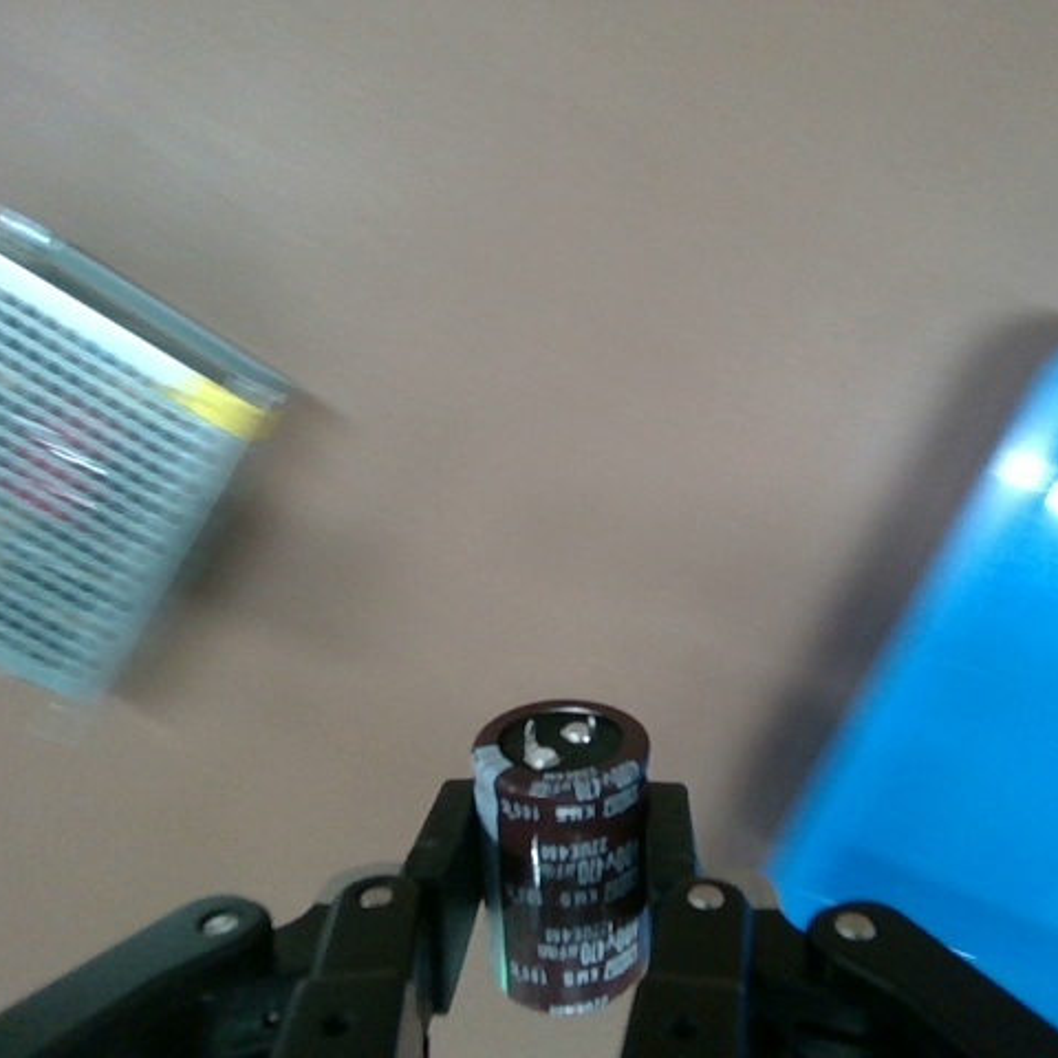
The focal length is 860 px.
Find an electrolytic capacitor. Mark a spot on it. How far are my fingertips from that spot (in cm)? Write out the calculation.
Where the fingertips would meet: pixel (561, 861), depth: about 16.4 cm
Electrolytic capacitor: pixel (560, 871), depth: about 14.0 cm
Ahead = object depth - fingertip depth = 14.0 - 16.4 = -2.4 cm
Right of the fingertips: about 0.1 cm
Down from the fingertips: about -0.8 cm
Total distance = sqrt(ahead^2 + right^2 + down^2) = sqrt((-2.4)^2 + 0.1^2 + (-0.8)^2) = 2.5 cm
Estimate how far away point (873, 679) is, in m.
0.32
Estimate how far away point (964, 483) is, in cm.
30.4
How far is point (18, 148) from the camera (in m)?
0.26
